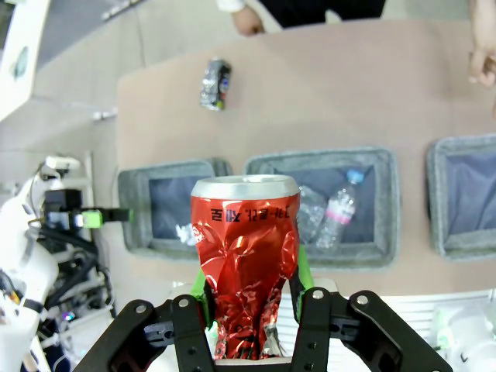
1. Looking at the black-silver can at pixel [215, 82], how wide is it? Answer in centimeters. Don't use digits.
Six centimetres.
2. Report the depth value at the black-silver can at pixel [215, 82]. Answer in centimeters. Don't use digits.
Fifty-nine centimetres.
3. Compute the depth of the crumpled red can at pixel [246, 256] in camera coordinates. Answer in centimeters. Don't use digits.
Eleven centimetres.
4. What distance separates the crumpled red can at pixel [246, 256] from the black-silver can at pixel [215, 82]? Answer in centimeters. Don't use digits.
Fifty-five centimetres.
